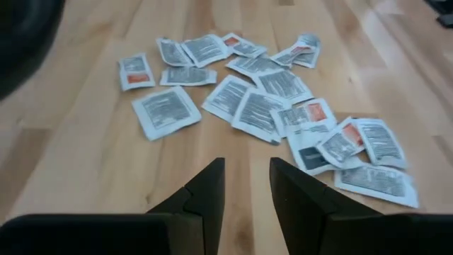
### In order to align with the white packet seen at (167, 112), should the arm translate left or right?
left

### Along the line the hand is pointing, how far ahead of the fingertips does the white packet seen at (167, 112) lie? In centimeters, please.
approximately 11.6 cm

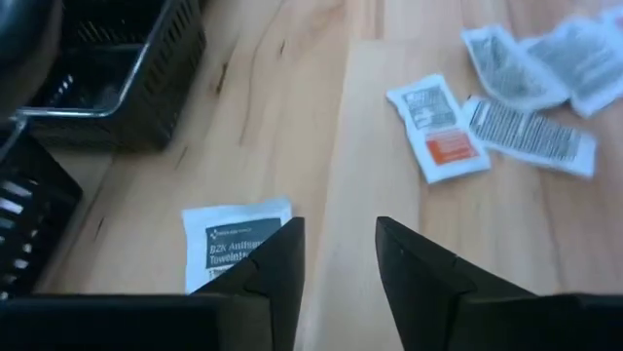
### In order to align with the white packet seen at (451, 154), should the arm translate left or right?
right

### Along the line the hand is pointing, how far ahead of the fingertips does the white packet seen at (451, 154) lie? In centimeters, please.
approximately 5.1 cm

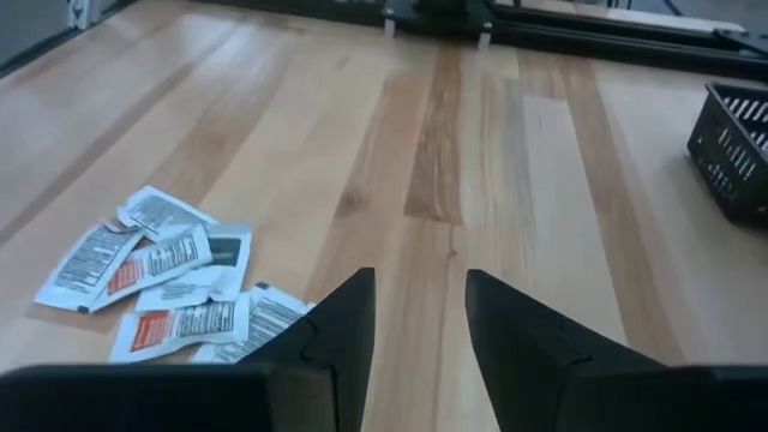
### In order to align with the white packet seen at (78, 280), should the arm translate left or right?
left

### Along the line the hand is pointing, how far ahead of the fingertips does the white packet seen at (78, 280) lie? In centimeters, please.
approximately 8.4 cm

